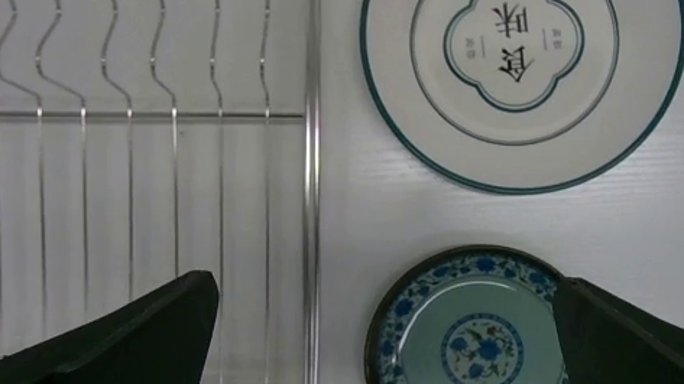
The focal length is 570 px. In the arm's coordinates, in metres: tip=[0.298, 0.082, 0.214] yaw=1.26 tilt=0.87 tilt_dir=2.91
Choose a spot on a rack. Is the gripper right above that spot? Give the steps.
Rack: at (117, 2)
Where the gripper would land: (412, 239)
Offset right in the picture ~ -0.200 m
Offset up in the picture ~ 0.161 m
Picture right, in the arm's axes = (cos(yaw), sin(yaw)) = (cos(1.26), sin(1.26)) = (0.306, 0.952)
Picture up, in the arm's axes = (-sin(yaw), cos(yaw)) = (-0.952, 0.306)
Move = offset right * picture right + offset up * picture up = -0.200 * (0.306, 0.952) + 0.161 * (-0.952, 0.306) = (-0.214, -0.141) m
Target = tip + move = (0.298, 0.082) + (-0.214, -0.141) = (0.084, -0.059) m
Length of the move = sqrt((-0.214)**2 + (-0.141)**2) = 0.256 m
Lined up (within 0.02 m)? 0.256 >= 0.02, so no
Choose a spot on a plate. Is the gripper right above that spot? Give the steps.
Plate: at (527, 20)
Where the gripper would land: (412, 239)
Offset right in the picture ~ 0.074 m
Offset up in the picture ~ 0.141 m
Picture right, in the arm's axes = (cos(yaw), sin(yaw)) = (cos(1.26), sin(1.26)) = (0.306, 0.952)
Picture up, in the arm's axes = (-sin(yaw), cos(yaw)) = (-0.952, 0.306)
Move = offset right * picture right + offset up * picture up = 0.074 * (0.306, 0.952) + 0.141 * (-0.952, 0.306) = (-0.112, 0.114) m
Target = tip + move = (0.298, 0.082) + (-0.112, 0.114) = (0.186, 0.196) m
Length of the move = sqrt((-0.112)**2 + 0.114**2) = 0.160 m
Lined up (within 0.02 m)? 0.160 >= 0.02, so no
